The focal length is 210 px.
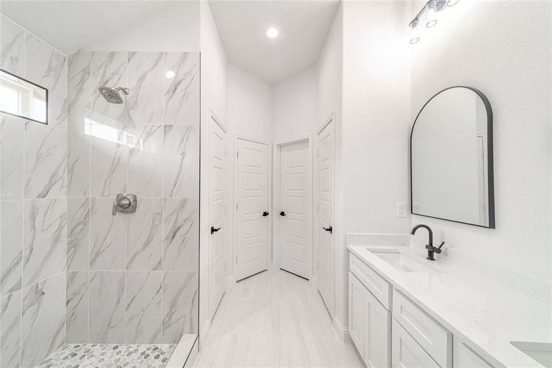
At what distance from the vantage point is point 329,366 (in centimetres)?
157

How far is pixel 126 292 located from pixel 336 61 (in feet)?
9.18

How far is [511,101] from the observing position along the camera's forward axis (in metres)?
1.08

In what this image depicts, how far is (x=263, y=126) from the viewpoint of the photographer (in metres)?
3.24

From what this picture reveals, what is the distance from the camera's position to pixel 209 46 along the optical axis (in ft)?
6.45

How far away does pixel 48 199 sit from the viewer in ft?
5.17

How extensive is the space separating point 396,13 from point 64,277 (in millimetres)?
3631

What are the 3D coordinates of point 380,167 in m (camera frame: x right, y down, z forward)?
(0.93, -0.15, 1.84)

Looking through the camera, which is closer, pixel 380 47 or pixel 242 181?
pixel 380 47

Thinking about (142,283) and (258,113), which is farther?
(258,113)

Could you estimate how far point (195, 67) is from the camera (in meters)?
1.73

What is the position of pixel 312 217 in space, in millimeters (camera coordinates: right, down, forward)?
(504, 458, 2832)

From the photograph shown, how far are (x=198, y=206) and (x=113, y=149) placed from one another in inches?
33.0

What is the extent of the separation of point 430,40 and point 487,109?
0.86 m

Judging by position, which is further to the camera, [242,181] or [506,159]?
[242,181]

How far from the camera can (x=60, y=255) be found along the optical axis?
1656 mm

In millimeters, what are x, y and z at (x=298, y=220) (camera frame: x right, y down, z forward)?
(341, 548, 3104)

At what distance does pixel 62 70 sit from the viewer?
5.51ft

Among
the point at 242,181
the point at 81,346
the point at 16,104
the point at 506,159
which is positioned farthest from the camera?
the point at 242,181

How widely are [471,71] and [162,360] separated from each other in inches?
115

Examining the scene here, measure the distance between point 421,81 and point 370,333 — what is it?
1991mm

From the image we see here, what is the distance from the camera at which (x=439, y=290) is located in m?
1.04

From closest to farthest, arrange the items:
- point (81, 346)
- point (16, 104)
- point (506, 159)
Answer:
point (506, 159) < point (16, 104) < point (81, 346)
